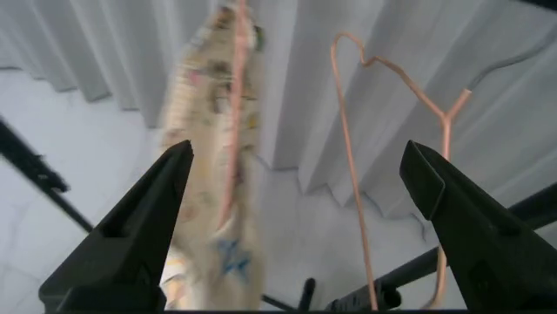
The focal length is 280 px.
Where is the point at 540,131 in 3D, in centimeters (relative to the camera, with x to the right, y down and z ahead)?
(75.2, -7.5, 79.7)

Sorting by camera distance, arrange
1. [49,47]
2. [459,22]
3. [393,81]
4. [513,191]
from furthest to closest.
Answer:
1. [49,47]
2. [513,191]
3. [393,81]
4. [459,22]

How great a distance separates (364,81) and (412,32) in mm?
172

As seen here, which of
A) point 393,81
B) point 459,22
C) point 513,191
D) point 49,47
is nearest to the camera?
point 459,22

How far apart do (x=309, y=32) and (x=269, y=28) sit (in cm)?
13.7

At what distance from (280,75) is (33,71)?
1.35 m

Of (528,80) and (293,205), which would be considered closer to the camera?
(528,80)

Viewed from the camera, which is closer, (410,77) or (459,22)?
(459,22)

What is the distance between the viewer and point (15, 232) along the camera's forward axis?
3.388 ft

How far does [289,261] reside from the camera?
1.12 m

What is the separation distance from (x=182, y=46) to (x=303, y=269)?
0.96 m

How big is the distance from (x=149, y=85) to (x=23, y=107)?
2.269 ft

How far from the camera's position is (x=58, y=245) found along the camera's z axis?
3.376 feet

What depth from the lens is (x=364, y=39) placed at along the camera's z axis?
758 mm

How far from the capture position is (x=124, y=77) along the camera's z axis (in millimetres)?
1275

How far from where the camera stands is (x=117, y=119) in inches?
55.04

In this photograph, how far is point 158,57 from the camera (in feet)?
3.67

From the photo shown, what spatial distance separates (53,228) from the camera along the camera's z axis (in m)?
1.06

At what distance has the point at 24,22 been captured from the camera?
1.15 metres

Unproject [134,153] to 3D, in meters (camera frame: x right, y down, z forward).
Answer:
(-0.667, -0.020, 1.307)

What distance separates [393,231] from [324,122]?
0.64 metres

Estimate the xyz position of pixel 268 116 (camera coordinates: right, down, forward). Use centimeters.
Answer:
(-3.6, -16.2, 112.2)

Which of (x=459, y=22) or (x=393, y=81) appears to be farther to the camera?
(x=393, y=81)
